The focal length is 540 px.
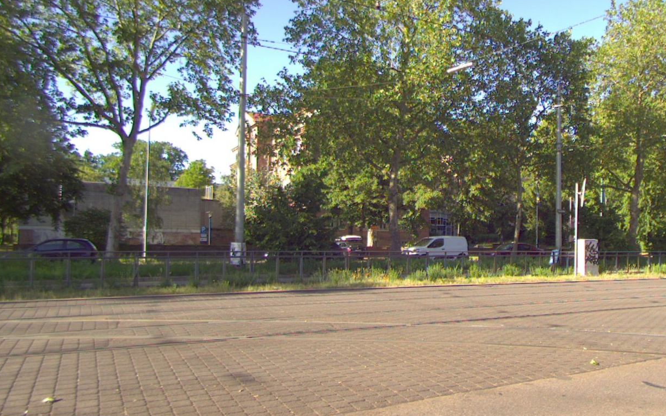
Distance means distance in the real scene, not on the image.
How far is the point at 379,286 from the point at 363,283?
2.39 ft

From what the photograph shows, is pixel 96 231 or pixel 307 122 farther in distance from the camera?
pixel 96 231

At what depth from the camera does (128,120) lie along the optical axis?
82.6ft

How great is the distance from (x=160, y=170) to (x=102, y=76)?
1161 inches

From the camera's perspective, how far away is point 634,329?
307 inches

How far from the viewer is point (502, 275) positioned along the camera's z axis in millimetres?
16654

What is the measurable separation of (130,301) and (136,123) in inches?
640

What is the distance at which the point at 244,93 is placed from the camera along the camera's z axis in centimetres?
2790

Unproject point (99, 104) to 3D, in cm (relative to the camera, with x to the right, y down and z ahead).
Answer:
(-1034, -445, 2553)

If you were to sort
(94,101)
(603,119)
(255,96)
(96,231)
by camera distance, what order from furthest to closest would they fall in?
1. (603,119)
2. (96,231)
3. (255,96)
4. (94,101)

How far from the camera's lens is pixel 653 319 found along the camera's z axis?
27.8 ft

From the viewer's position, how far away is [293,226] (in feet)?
78.6

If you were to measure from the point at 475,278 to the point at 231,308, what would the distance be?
8.63 metres

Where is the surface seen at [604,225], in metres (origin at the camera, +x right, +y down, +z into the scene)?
(17.64, 1.10, 33.17)

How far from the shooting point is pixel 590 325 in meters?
8.14

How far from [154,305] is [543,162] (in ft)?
101

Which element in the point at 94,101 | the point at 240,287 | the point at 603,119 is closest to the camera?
the point at 240,287

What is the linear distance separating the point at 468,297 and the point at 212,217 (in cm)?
5985

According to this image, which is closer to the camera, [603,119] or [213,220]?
[603,119]

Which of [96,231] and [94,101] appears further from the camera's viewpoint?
[96,231]

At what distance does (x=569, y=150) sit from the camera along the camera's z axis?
33464 mm

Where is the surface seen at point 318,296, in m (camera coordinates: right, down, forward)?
(-0.30, 1.84, 11.73)

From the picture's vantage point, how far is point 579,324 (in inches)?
320
